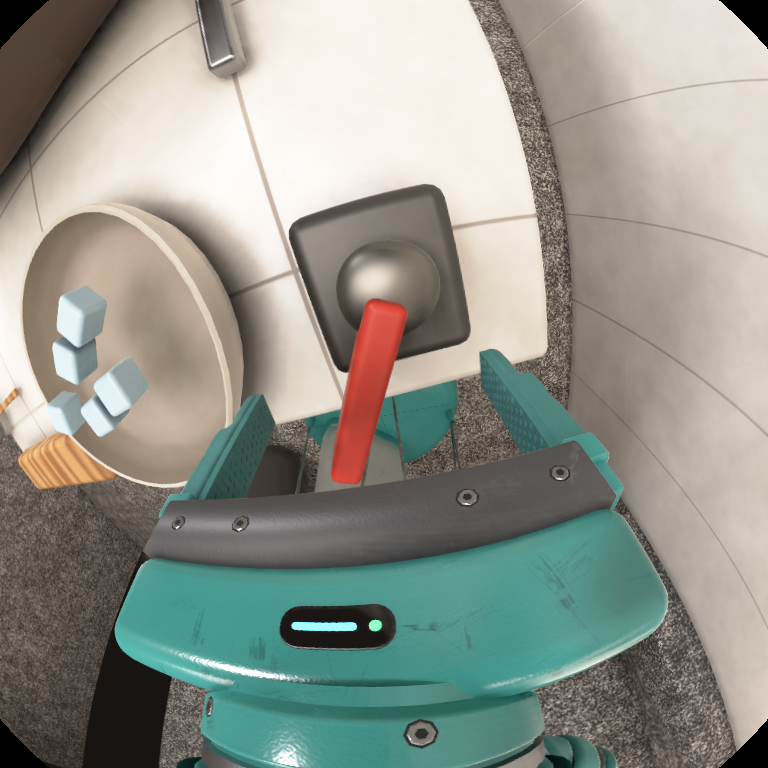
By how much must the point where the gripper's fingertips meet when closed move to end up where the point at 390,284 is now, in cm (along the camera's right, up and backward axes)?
(0.9, 4.8, 1.9)

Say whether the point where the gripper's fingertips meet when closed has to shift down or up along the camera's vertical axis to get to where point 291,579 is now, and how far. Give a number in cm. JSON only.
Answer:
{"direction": "down", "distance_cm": 3.2}

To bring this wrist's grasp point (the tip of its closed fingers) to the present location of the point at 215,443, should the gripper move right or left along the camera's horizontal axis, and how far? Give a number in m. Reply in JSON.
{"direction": "left", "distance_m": 0.065}

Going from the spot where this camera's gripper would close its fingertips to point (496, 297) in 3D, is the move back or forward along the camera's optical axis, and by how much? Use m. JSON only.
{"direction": "forward", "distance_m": 0.110}

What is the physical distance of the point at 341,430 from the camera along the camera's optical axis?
167 millimetres

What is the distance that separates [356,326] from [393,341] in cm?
2.2

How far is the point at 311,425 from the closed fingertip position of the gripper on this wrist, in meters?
0.827

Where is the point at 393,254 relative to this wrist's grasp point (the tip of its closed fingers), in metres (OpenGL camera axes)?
(0.011, 0.061, 0.022)

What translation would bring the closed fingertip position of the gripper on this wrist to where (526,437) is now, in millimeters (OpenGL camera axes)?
(56, -16, 54)

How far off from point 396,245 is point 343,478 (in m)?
0.136

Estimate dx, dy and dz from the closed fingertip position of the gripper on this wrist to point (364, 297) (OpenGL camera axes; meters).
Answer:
(-0.003, 0.043, 0.015)

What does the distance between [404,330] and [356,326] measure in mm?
24

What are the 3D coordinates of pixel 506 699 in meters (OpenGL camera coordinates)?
(0.017, -0.044, -0.024)

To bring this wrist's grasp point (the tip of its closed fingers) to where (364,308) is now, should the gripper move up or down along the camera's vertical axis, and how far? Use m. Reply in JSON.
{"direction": "up", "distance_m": 0.038}

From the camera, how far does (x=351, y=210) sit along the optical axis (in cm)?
14.0

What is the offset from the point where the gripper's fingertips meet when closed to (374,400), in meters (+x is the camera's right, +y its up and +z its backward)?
(0.002, -0.005, -0.003)

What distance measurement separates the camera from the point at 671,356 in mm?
555

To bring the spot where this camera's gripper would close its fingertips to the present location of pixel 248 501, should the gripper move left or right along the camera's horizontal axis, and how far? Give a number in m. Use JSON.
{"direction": "left", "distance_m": 0.027}

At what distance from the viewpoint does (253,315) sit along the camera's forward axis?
0.846 feet

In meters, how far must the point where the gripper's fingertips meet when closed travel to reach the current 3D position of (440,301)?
0.064
